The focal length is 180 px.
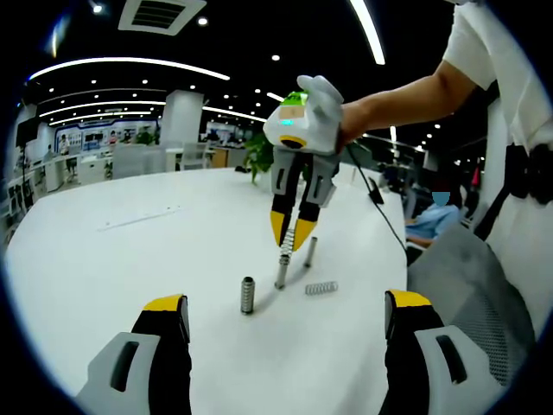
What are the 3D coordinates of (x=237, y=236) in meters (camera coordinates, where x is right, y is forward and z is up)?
(-0.102, 0.395, -0.056)

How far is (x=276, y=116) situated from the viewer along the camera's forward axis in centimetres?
16.0

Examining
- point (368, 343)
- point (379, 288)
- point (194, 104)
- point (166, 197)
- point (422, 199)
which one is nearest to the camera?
point (368, 343)

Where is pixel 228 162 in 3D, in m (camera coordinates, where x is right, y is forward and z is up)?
(-1.362, 4.310, 1.221)

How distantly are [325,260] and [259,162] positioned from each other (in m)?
0.529

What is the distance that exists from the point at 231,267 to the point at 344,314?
7.77 inches

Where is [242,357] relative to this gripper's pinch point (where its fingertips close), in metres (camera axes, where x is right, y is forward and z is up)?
(-0.047, 0.031, -0.098)

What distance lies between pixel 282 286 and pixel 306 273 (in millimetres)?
61

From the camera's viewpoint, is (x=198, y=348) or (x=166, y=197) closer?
(x=198, y=348)

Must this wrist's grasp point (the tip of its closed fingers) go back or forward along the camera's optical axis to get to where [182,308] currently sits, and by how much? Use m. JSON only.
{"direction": "back", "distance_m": 0.036}

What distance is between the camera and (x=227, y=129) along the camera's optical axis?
565.0 centimetres

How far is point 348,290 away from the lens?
274 mm

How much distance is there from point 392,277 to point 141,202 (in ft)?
2.371

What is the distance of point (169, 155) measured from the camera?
2.270 meters

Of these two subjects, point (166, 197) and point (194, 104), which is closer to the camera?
point (166, 197)

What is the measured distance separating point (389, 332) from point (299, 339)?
0.151 metres

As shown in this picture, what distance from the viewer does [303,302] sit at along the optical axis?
0.243m

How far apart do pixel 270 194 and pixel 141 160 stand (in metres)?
1.103

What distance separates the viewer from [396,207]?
964mm

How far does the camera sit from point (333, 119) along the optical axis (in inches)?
6.31

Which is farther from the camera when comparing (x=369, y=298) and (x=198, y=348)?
(x=369, y=298)

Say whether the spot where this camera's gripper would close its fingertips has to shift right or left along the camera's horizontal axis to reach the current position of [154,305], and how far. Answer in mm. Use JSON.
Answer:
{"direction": "left", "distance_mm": 72}

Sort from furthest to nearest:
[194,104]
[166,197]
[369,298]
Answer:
[194,104] → [166,197] → [369,298]

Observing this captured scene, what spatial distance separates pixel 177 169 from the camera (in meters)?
2.565

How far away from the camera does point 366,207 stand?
0.808m

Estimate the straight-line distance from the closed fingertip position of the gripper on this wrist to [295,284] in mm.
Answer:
176

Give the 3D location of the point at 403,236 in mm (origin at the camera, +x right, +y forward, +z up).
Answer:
(423, 538, -89)
